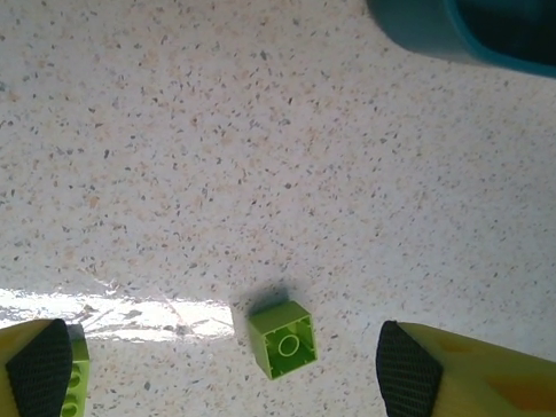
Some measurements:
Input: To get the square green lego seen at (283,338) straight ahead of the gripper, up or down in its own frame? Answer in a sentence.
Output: It's down.
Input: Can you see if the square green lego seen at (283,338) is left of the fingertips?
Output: no
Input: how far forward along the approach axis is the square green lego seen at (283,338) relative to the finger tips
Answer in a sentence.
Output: That'd be 114 mm.
